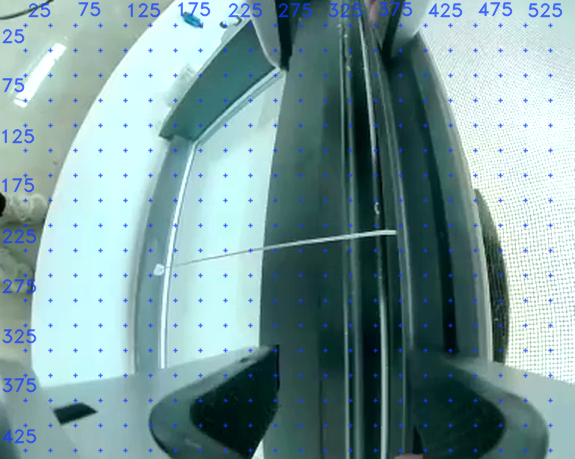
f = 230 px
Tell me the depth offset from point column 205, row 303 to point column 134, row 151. 14.6 cm.
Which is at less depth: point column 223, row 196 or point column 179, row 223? Going with point column 223, row 196.
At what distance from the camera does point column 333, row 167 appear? Close to 12.7 cm.
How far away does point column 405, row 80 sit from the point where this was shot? 11.0 cm, roughly.
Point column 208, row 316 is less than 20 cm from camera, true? no
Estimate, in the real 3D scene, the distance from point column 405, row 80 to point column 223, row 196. About 48.1 cm apart.
